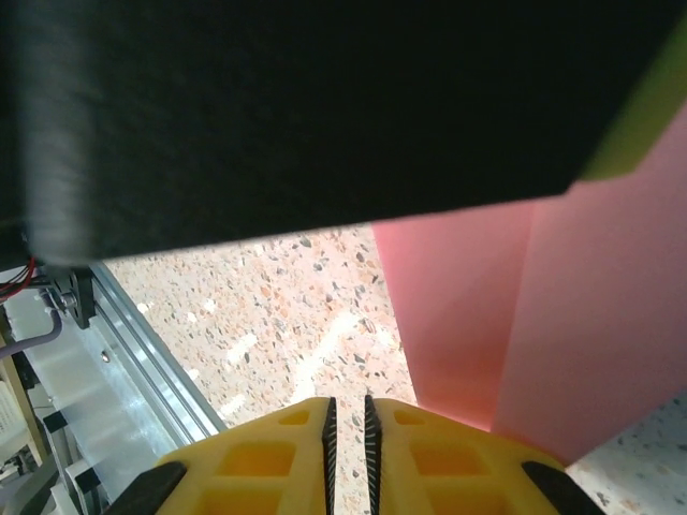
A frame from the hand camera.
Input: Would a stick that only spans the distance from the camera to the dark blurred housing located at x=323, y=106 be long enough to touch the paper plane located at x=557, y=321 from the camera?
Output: no
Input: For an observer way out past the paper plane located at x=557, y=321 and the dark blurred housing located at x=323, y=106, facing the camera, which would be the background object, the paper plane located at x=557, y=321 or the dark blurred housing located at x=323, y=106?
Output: the dark blurred housing
